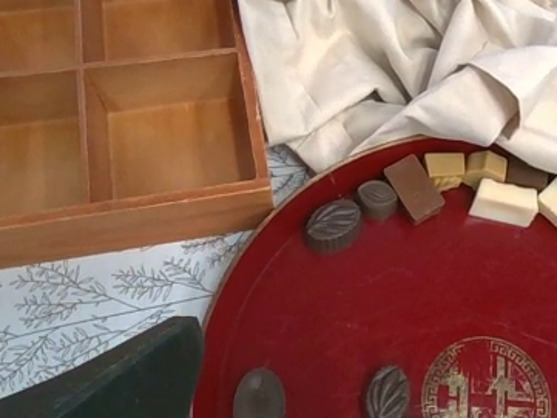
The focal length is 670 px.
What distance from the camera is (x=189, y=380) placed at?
0.482 ft

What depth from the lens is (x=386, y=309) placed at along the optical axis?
0.356 meters

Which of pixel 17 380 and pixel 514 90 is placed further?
pixel 17 380

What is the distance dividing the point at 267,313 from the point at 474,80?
0.536ft

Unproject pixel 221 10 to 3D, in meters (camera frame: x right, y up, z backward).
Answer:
(-0.033, 0.125, -0.438)

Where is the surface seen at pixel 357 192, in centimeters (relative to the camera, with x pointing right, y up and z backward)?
(4.5, 0.9, -37.5)

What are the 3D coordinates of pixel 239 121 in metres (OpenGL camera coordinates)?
(-0.020, 0.051, -0.402)

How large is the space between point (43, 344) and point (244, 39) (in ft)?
0.634

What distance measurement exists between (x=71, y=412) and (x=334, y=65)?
12.92 inches

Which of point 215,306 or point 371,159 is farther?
point 371,159

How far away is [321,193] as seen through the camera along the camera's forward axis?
1.215 ft

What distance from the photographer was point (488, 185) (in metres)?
0.365

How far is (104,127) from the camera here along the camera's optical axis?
40.5 cm

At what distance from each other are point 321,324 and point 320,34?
171 millimetres

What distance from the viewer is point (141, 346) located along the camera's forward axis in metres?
0.126

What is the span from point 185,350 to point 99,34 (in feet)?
1.072

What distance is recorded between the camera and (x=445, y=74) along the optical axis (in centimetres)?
37.1

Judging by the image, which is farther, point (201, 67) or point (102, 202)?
point (201, 67)

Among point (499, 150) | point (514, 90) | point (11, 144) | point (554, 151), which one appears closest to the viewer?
point (514, 90)

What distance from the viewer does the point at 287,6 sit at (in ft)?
1.286

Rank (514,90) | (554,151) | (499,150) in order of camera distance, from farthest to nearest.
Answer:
(499,150)
(554,151)
(514,90)

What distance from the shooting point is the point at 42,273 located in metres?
0.379
